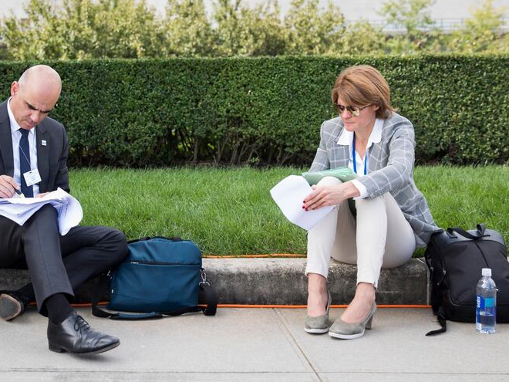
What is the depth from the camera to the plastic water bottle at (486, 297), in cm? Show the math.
Edge pixels: (486, 268), (486, 333)
Physical span parallel to the image plane ≈ 36.1 cm
Span in the image = 333 - 268 = 65 px
Focal length ≈ 650 px
Distance = focal length * physical span / span in the image = 650 * 36.1 / 65 = 361.0 cm
